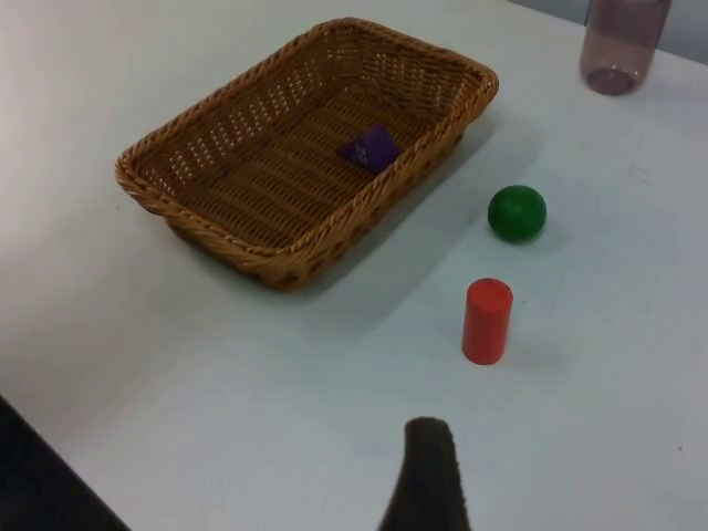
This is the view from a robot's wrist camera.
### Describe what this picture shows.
A brown wicker basket with a small purple object inside sits on a white surface, near a green ball, a red cylinder and a translucent pinkish container, with dark parts at the photo's edge.

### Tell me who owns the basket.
Can't tell from the photo.

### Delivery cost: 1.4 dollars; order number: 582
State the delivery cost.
The delivery cost is 1.4 dollars.

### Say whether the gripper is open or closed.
I can't tell for sure, as only one dark finger-like part is clearly visible at the bottom edge.

### What's the depth to the red cylinder at <487, 321>?
The distance from the camera to the red cylinder at <487, 321> is 16.6 in.

